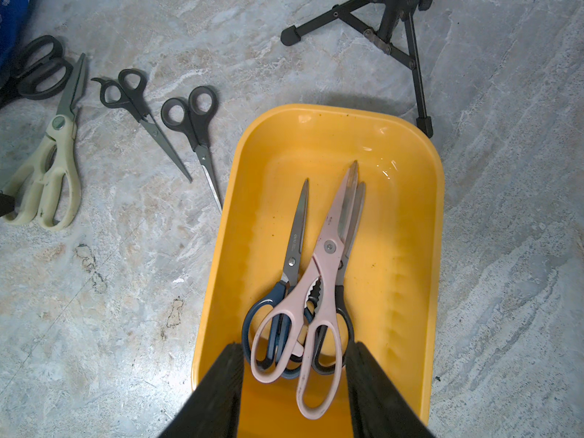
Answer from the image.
Need depth of the pink-handled scissors near x=328, y=265 from the camera. Spell it out. Answer: twenty-two centimetres
depth of point x=180, y=241
Spell it out. Answer: twenty-six centimetres
Given 14 centimetres, is point x=421, y=150 nearer the camera than that? Write 1 for yes and 0 for no. Answer: 0
Depth reading at point x=257, y=323? Spell it out. Answer: twenty-four centimetres
Is point x=195, y=195 less than 40 centimetres out from the lens? Write 1 for yes and 0 for no. Answer: 1
